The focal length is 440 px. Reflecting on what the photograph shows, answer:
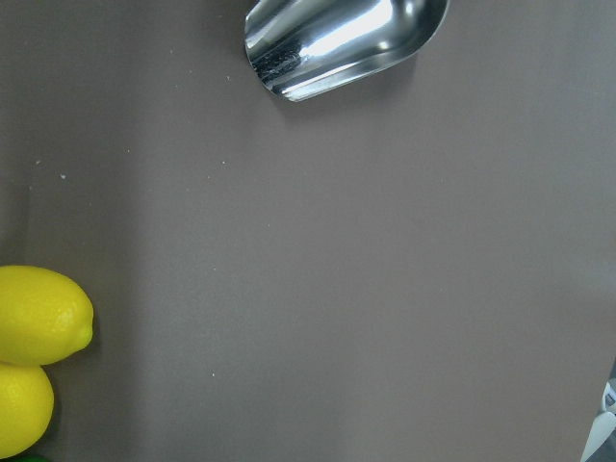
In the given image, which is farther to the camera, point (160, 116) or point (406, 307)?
point (406, 307)

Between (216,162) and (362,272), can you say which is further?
(362,272)

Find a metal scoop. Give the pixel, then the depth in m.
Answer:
(337, 38), 0.316 m

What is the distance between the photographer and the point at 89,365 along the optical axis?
0.360 metres

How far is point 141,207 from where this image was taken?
13.43 inches

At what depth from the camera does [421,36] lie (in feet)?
1.017

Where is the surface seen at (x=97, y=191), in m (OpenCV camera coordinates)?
(-0.159, -0.029, 0.335)

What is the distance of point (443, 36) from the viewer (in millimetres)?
346

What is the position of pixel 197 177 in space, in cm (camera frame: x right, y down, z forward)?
(-8.6, -4.0, 34.2)

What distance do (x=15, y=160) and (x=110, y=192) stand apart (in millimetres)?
68

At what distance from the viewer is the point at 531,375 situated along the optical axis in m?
0.422

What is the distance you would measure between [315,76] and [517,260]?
9.38 inches

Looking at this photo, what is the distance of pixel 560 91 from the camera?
369 millimetres

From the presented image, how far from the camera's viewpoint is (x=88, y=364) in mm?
360

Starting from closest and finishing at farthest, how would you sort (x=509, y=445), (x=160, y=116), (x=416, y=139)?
1. (x=160, y=116)
2. (x=416, y=139)
3. (x=509, y=445)

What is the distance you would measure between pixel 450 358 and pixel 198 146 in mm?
287

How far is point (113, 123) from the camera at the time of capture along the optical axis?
0.327 metres

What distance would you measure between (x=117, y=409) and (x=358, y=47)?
1.133 ft
